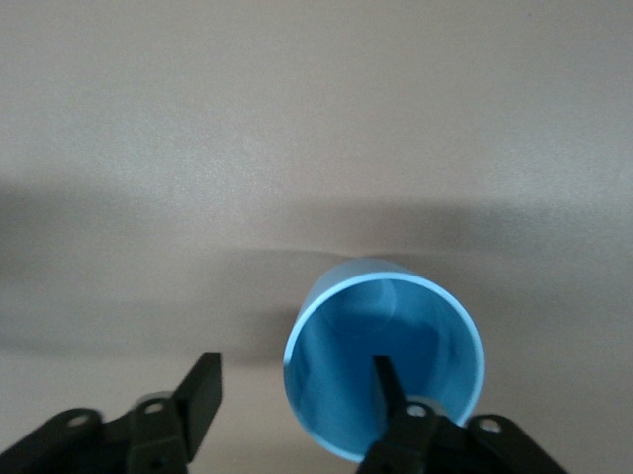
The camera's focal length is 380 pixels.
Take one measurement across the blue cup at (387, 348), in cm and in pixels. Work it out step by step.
Real span ≈ 7.8 cm
Endpoints: (285, 386), (470, 318)
Apparent span = sqrt((470 - 285)^2 + (386 - 318)^2) = 197 px
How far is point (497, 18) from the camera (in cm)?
23.1
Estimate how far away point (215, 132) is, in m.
0.240
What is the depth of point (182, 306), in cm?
25.5
